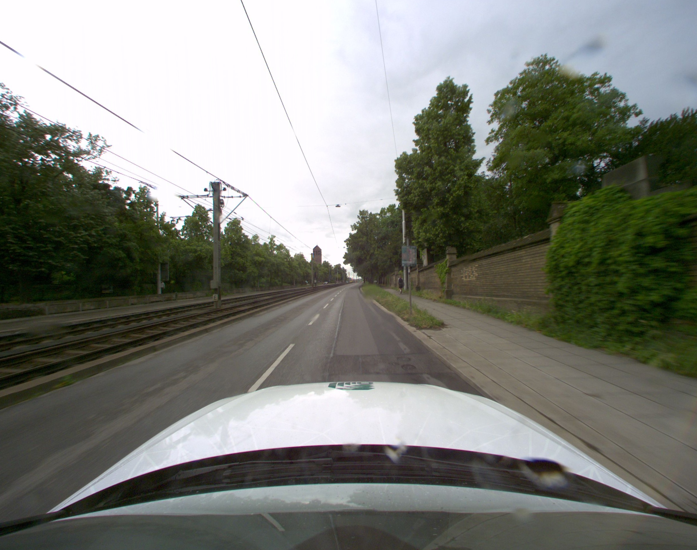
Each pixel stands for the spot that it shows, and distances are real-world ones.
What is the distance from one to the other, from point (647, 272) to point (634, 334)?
106 cm

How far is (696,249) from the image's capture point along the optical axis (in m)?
3.97

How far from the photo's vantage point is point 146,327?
9546 millimetres

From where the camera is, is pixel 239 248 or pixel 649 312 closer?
pixel 649 312

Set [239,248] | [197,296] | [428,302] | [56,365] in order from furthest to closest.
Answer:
[239,248] → [197,296] → [428,302] → [56,365]

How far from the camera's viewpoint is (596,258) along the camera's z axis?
5.23 meters

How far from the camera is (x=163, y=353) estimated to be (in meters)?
6.30

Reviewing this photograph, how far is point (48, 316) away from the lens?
1733 centimetres

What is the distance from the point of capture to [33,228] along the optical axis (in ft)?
62.8

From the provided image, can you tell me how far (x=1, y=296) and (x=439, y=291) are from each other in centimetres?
3493

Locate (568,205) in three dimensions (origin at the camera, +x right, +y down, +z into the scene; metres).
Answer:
(5.07, -1.58, 6.37)

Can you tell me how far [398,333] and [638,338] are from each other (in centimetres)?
485

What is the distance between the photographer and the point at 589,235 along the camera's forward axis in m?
5.44

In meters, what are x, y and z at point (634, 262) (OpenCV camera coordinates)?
(4.77, -0.20, 4.60)

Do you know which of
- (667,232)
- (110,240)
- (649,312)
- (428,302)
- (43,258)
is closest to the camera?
(667,232)

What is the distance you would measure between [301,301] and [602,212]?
18.8 m

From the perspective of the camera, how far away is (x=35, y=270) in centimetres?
1840

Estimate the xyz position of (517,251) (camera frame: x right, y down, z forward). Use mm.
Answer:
(5270, -739, 8613)

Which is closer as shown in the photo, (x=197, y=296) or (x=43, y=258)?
(x=43, y=258)

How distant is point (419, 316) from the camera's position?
9901mm

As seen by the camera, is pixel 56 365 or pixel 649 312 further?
pixel 56 365

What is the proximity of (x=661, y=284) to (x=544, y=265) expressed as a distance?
216 cm

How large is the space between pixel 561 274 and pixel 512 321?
218 centimetres
